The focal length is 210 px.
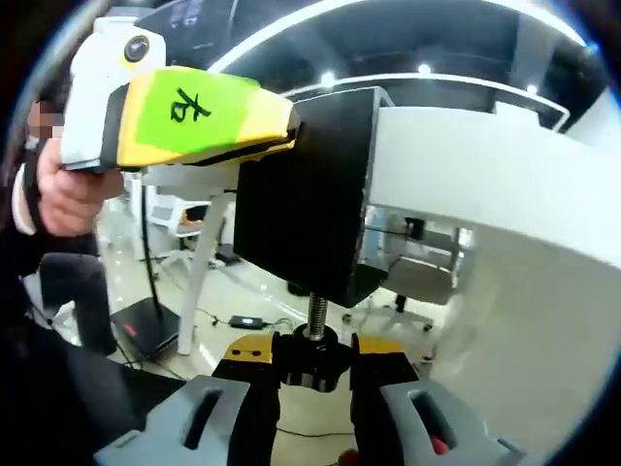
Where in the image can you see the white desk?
(485, 194)

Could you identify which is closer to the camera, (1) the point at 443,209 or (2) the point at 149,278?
(1) the point at 443,209

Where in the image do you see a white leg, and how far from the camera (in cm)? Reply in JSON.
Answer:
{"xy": [199, 282], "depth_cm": 62.6}

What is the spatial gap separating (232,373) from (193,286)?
714 millimetres

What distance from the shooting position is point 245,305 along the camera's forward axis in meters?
1.21

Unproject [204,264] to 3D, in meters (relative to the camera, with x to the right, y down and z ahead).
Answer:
(-0.394, 0.106, 0.621)

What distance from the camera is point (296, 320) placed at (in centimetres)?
114.1

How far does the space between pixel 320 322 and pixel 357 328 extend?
1.18 meters

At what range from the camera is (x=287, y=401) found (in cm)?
56.6

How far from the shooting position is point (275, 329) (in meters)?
1.02

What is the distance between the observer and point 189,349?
2.157 ft

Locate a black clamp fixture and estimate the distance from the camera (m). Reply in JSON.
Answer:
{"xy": [310, 218], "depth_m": 0.053}

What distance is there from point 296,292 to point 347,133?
4.978 feet

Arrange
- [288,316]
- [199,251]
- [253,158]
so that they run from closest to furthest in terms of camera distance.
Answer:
[253,158] < [199,251] < [288,316]

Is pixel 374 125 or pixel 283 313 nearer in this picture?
pixel 374 125

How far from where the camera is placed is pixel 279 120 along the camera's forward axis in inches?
1.76

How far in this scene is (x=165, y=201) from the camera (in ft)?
3.81

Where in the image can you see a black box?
(145,325)

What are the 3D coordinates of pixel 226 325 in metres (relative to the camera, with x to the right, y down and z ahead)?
(-0.503, 0.500, 0.955)

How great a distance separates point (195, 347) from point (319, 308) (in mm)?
1000

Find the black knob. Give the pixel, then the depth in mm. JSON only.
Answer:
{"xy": [310, 359], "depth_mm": 85}

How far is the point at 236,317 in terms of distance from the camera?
1.02 m
